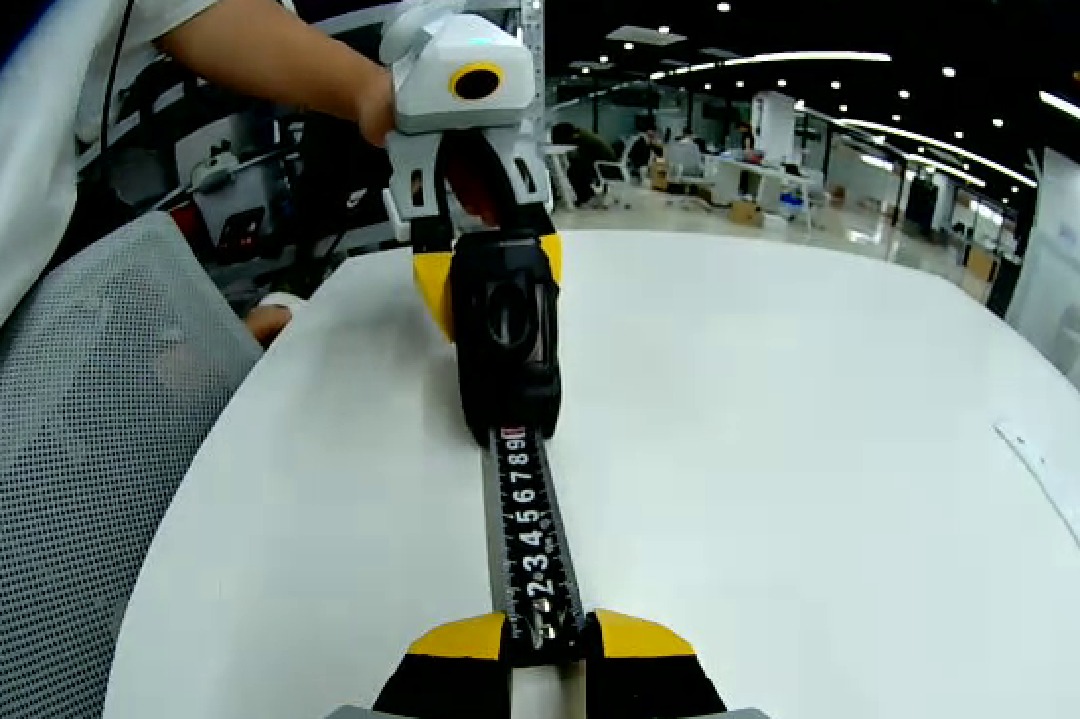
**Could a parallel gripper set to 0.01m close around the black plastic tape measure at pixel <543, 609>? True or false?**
false

